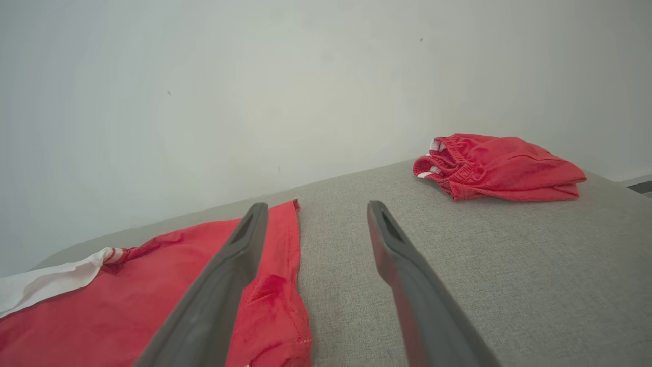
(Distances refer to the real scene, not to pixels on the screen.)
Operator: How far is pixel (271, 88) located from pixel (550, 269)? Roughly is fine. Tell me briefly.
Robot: Looks like 23 inches.
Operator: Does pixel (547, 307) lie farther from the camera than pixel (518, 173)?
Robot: Nope.
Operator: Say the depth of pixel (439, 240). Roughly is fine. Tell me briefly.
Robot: 10 inches.
